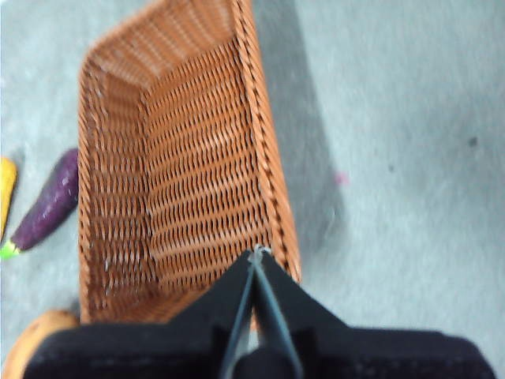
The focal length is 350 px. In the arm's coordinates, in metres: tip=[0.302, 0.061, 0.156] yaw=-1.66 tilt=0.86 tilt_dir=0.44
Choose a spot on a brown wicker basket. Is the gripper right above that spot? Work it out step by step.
Brown wicker basket: at (183, 187)
Going straight down, the gripper lands at: (359, 285)
Gap right in the picture: about -0.144 m
Gap up in the picture: about 0.087 m
Picture right, in the arm's axes = (cos(yaw), sin(yaw)) = (cos(-1.66), sin(-1.66)) = (-0.089, -0.996)
Picture up, in the arm's axes = (-sin(yaw), cos(yaw)) = (0.996, -0.089)
Move = gap right * picture right + gap up * picture up = -0.144 * (-0.089, -0.996) + 0.087 * (0.996, -0.089) = (0.099, 0.136) m
Goal = tip + move = (0.302, 0.061) + (0.099, 0.136) = (0.401, 0.197) m
Length of the move = sqrt(0.099^2 + 0.136^2) = 0.168 m
Lined up (within 0.02 m)? 0.168 >= 0.02, so no
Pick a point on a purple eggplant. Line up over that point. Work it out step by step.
Purple eggplant: at (57, 200)
Going straight down, the gripper lands at: (359, 285)
Gap right in the picture: about -0.304 m
Gap up in the picture: about 0.093 m
Picture right, in the arm's axes = (cos(yaw), sin(yaw)) = (cos(-1.66), sin(-1.66)) = (-0.089, -0.996)
Picture up, in the arm's axes = (-sin(yaw), cos(yaw)) = (0.996, -0.089)
Move = gap right * picture right + gap up * picture up = -0.304 * (-0.089, -0.996) + 0.093 * (0.996, -0.089) = (0.120, 0.295) m
Goal = tip + move = (0.302, 0.061) + (0.120, 0.295) = (0.422, 0.356) m
Length of the move = sqrt(0.120^2 + 0.295^2) = 0.318 m
Lined up to begin with (within 0.02 m)? 0.318 >= 0.02, so no
